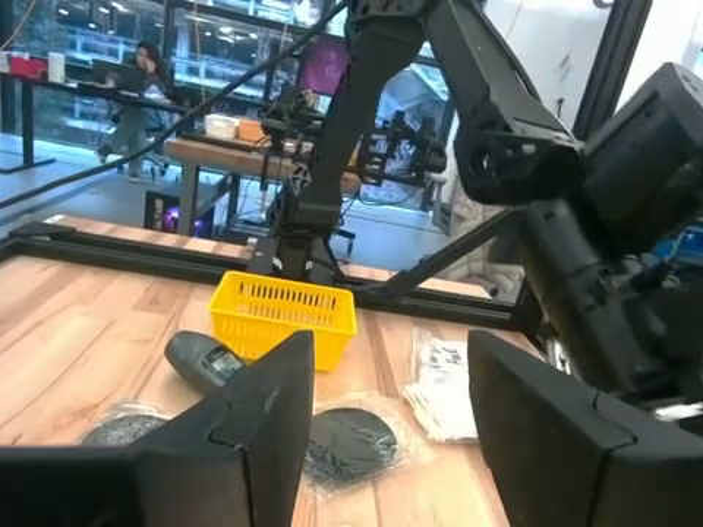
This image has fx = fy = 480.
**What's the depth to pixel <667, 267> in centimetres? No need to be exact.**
The camera is 23 centimetres from pixel <667, 267>.

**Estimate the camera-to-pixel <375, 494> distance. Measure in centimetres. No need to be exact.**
Maybe 36 centimetres.

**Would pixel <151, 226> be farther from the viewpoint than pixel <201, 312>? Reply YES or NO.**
YES

